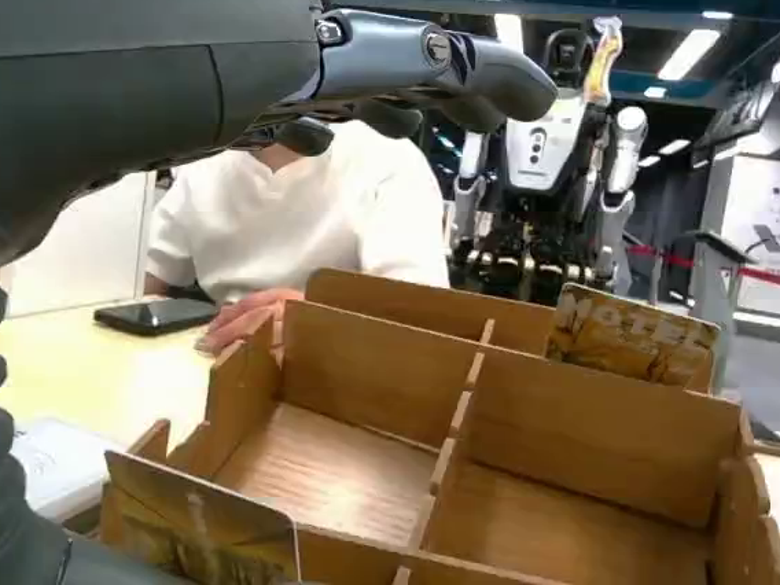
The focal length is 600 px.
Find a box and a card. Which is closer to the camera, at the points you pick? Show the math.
Box: pixel (411, 427), depth: about 26.4 cm
Card: pixel (617, 337), depth: about 21.8 cm
Depths: 21.8 < 26.4
Closer: card
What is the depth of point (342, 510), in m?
0.223
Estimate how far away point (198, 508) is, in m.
0.142
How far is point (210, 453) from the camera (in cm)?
22.8
